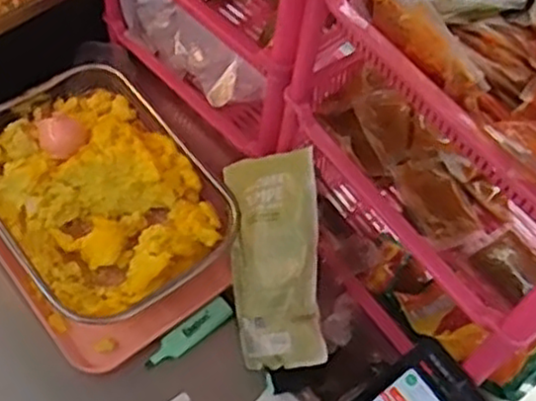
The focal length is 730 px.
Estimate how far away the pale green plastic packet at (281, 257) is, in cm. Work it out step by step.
Edges: (267, 156), (285, 369)
Real size ≈ 21.0 cm
Size in pixels = √((285 − 267)² + (369 − 156)²) = 214 px
Distance from the camera = focal length × real size / size in pixels = 730 × 21.0 / 214 = 71.6 cm
